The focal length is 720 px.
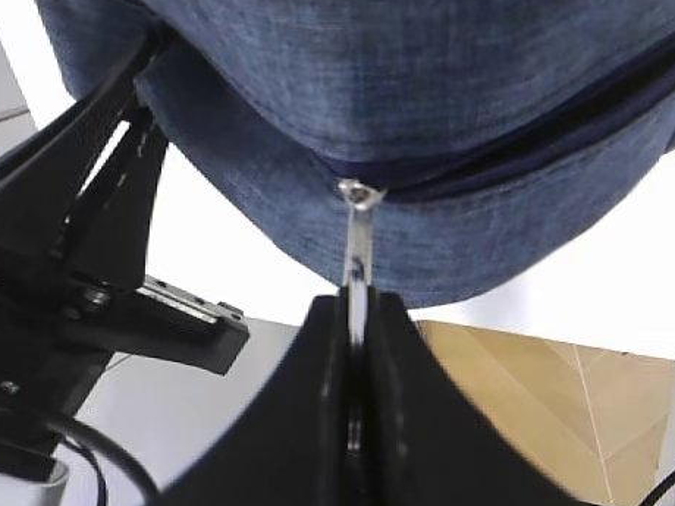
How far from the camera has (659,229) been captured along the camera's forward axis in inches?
12.93

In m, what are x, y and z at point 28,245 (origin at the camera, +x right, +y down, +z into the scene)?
(-0.093, -0.003, 0.222)

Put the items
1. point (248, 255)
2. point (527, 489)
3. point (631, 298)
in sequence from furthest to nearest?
1. point (248, 255)
2. point (631, 298)
3. point (527, 489)

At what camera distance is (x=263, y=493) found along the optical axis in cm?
6.9

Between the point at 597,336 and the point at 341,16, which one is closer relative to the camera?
the point at 341,16

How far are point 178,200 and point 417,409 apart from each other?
1.860ft

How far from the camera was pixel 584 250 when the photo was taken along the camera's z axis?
1.183ft

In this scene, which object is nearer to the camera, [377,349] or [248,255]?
[377,349]

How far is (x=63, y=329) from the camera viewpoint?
0.245 m

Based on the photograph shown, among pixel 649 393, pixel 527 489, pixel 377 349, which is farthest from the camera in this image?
pixel 649 393

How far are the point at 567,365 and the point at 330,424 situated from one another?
1645 mm

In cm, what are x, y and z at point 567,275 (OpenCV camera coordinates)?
(12.0, 1.1, 37.6)

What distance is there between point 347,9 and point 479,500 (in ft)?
0.213

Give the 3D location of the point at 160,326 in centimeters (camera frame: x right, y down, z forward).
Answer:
(-6.1, 2.5, 25.7)

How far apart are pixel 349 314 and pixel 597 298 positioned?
0.293 meters

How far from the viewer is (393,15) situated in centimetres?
9.8

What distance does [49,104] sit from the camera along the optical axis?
2.371 ft

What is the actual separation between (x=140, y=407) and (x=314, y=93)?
1183 mm

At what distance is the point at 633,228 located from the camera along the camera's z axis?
1.106 feet

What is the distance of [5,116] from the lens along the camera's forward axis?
0.983 m

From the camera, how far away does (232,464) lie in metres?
0.074

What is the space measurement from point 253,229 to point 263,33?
18.19 inches

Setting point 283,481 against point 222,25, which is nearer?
point 283,481
